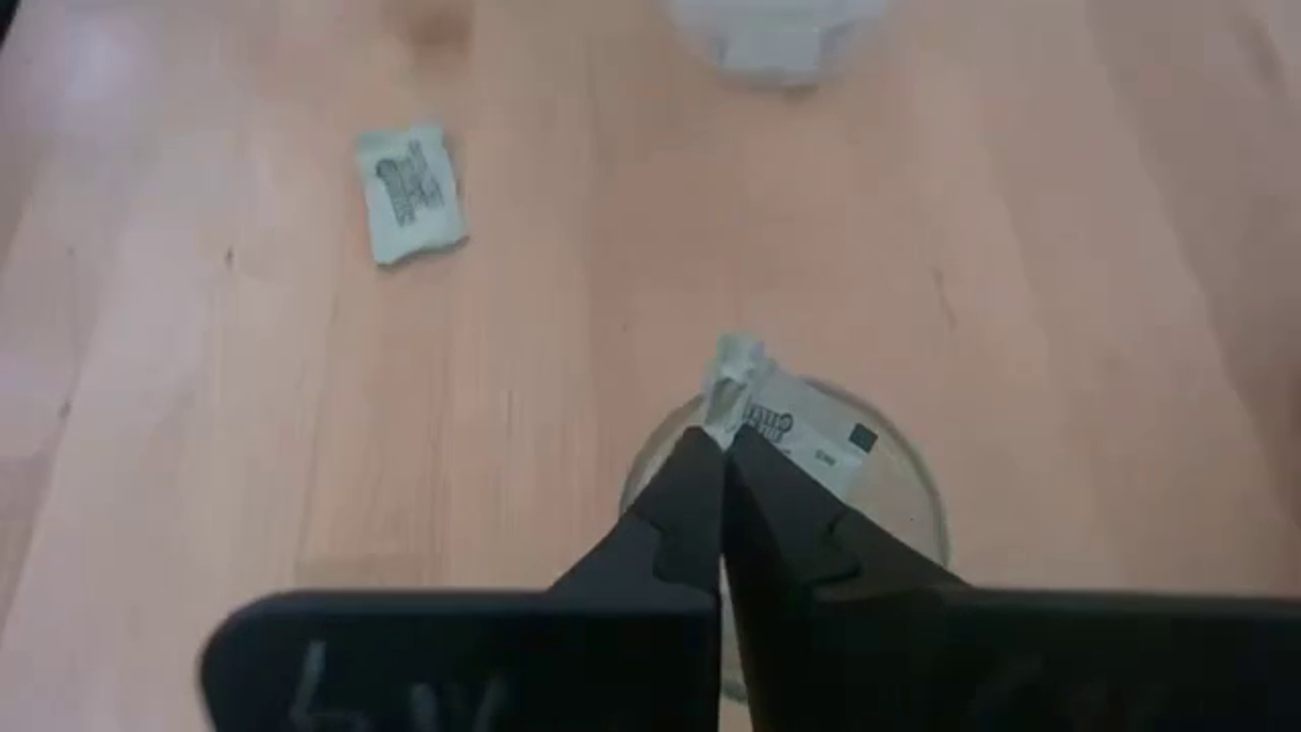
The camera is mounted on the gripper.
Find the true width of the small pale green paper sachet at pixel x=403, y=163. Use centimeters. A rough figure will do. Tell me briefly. Maybe 3cm.
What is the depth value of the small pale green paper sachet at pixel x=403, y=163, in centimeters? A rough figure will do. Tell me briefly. About 24cm.
